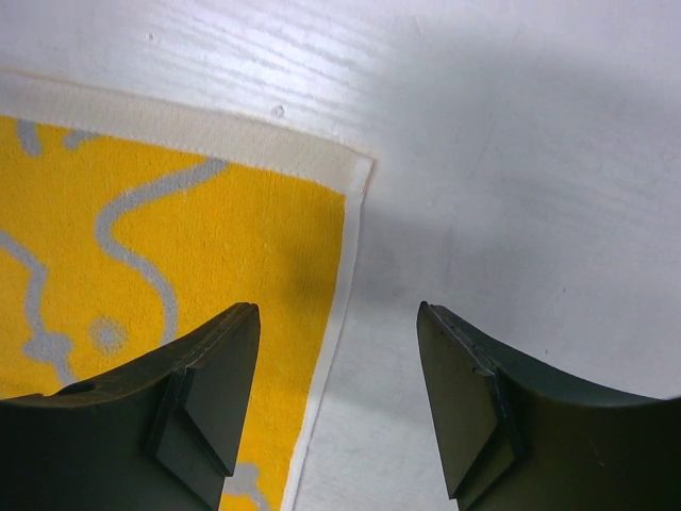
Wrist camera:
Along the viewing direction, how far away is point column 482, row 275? 16.6cm
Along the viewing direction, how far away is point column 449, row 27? 13.8cm
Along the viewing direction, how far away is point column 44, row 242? 18.4cm
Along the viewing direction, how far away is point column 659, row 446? 4.3cm
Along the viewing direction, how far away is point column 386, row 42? 14.2cm
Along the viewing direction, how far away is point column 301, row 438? 20.4cm
